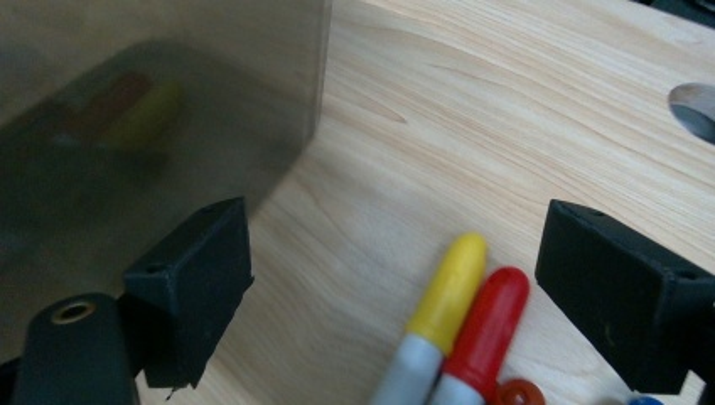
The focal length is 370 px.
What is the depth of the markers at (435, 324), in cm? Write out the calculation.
Physical size ~ 1.6 cm
Edge pixels: (414, 314), (456, 334)
Size in the image = sqrt((456 - 414)**2 + (334 - 314)**2) = 47 px
Distance from the camera = focal length * physical size / size in the image = 370 * 1.6 / 47 = 12.6 cm
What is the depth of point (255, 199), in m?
0.15
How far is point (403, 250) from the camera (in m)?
0.15
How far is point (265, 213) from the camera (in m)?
0.16
